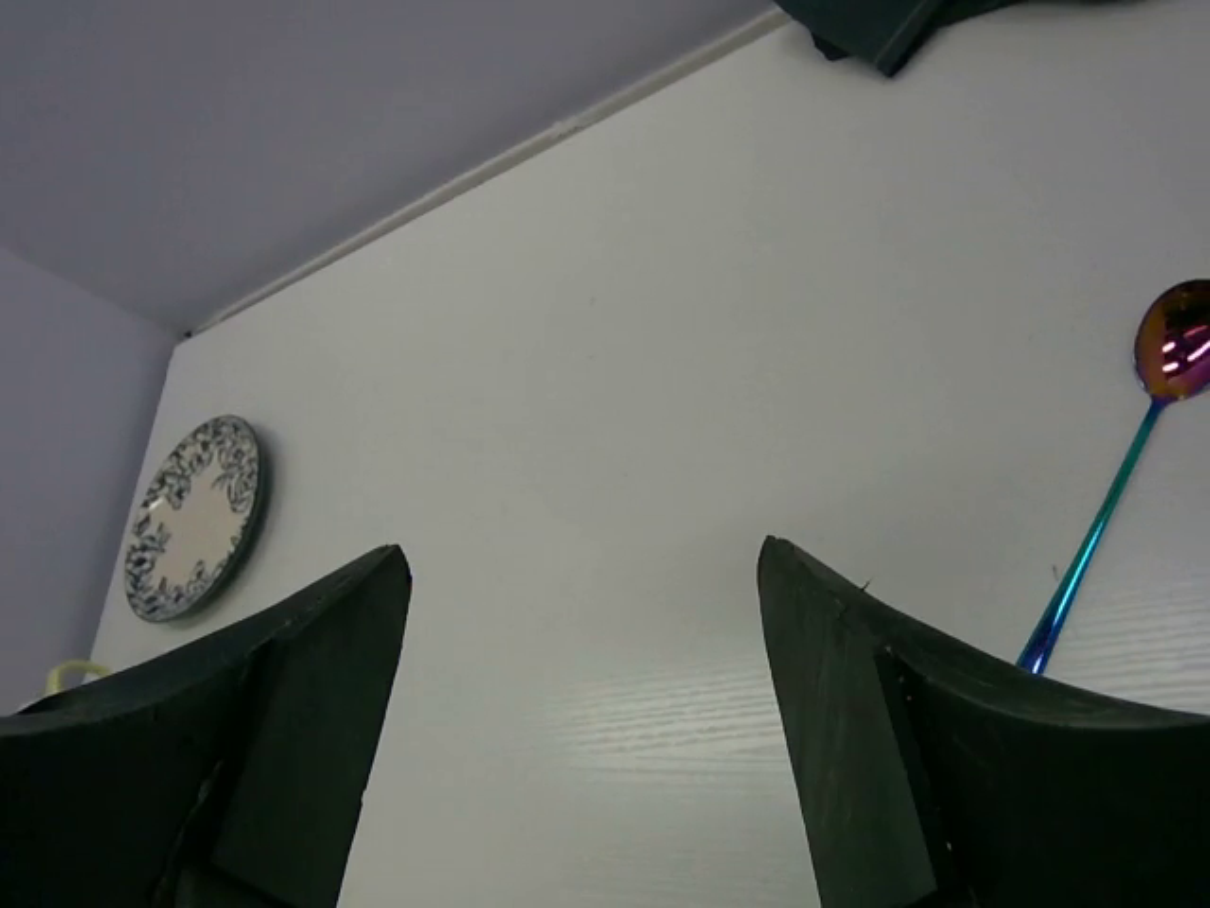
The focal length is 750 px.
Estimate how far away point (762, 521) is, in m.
0.43
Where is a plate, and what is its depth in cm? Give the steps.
Location: (199, 511)
Endpoints: (153, 621), (240, 419)
Apparent size = √((240 − 153)² + (621 − 419)²) = 220 px
Actual size ≈ 21.3 cm
Depth = focal length × actual size / apparent size = 750 × 21.3 / 220 = 72.6 cm
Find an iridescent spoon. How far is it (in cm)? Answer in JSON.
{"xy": [1175, 331], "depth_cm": 32.8}
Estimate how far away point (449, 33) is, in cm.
61.6
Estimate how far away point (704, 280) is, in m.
0.51
